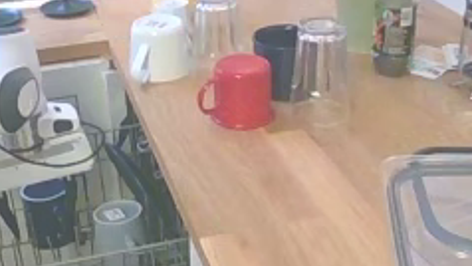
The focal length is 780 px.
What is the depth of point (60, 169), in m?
1.224
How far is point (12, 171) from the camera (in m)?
1.205
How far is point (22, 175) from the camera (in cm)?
121.1
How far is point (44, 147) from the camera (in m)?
1.209
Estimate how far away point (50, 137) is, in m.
1.192
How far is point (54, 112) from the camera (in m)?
1.197
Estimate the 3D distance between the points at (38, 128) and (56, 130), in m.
0.029
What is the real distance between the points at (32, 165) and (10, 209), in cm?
8.4
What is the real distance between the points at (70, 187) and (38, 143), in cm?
10.1
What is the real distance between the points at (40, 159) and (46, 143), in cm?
2.8
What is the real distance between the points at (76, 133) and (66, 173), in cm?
7.6
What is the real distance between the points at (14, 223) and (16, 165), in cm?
10.4
